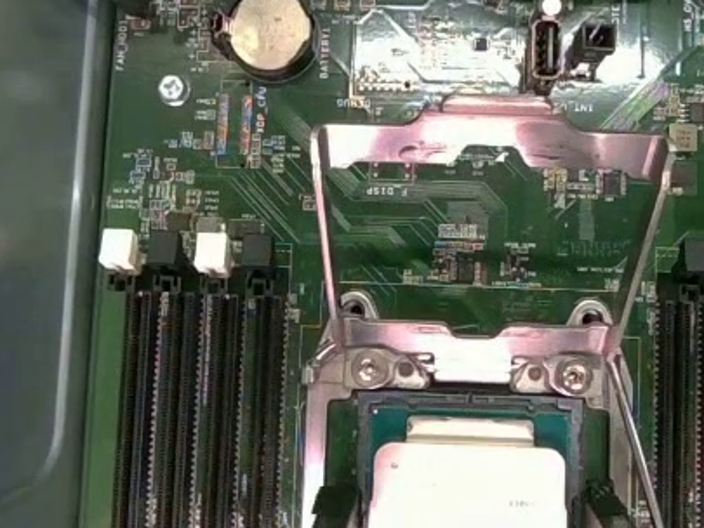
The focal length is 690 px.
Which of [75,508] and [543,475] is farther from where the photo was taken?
[75,508]

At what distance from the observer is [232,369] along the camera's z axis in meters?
0.166

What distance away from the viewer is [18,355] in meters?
0.149

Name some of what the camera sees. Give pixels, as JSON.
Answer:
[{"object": "cpu cover", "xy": [485, 134]}]

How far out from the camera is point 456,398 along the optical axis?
15.7 centimetres

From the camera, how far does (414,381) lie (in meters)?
0.158

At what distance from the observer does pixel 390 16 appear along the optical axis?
0.166 metres

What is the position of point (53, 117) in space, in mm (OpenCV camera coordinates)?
(-65, -32, 156)

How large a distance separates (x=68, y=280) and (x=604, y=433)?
0.128 metres

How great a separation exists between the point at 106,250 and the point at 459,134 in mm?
83

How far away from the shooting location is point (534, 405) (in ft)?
0.506

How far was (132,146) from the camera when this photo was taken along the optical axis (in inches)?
6.81

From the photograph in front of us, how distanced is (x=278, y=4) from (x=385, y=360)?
0.287 ft

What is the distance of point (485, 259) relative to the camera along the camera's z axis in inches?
6.37

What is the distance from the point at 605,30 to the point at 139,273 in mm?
120

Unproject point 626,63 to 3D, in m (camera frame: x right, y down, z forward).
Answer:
(0.067, -0.049, 0.159)
